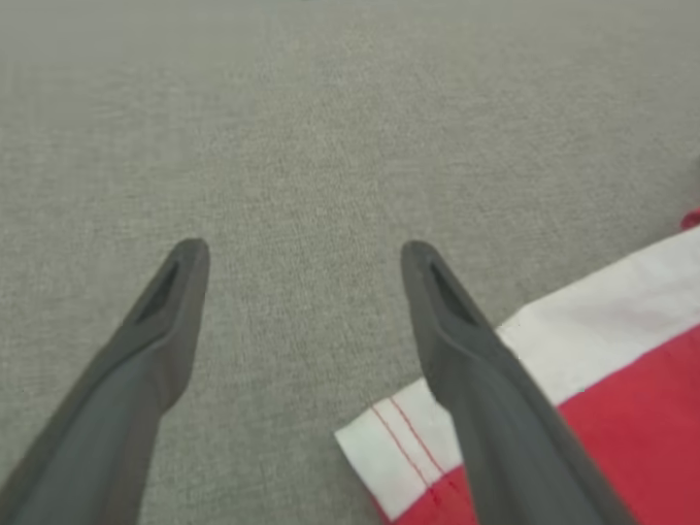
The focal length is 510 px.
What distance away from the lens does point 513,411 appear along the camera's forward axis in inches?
2.80

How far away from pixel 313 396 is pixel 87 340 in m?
0.073

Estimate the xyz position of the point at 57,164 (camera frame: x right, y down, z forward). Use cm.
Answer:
(-12.0, -4.0, 19.7)

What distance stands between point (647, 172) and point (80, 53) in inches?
11.17

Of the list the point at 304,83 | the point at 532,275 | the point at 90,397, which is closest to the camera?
the point at 90,397

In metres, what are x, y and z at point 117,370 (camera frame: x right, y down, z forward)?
(-0.034, 0.016, 0.072)

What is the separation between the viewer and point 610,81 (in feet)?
0.864

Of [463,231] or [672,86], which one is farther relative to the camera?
[672,86]

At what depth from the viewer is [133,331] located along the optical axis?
0.079 m

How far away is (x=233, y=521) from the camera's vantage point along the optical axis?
13.3cm

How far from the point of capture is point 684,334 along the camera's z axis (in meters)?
0.142

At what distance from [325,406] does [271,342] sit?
26 millimetres

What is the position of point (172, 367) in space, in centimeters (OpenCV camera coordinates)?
(-2.9, 1.7, 8.2)

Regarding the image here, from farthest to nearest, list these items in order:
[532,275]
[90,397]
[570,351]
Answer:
1. [532,275]
2. [570,351]
3. [90,397]

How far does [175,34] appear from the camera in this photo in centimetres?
27.0

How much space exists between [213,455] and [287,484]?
0.070ft

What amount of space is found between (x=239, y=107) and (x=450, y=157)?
3.87 inches

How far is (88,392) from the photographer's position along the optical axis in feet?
0.226

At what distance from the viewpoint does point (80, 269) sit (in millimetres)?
169

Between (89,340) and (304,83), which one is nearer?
(89,340)

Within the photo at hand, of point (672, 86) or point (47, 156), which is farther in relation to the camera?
point (672, 86)

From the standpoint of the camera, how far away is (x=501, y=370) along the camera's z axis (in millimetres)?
77

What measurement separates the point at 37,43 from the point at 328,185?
196 mm
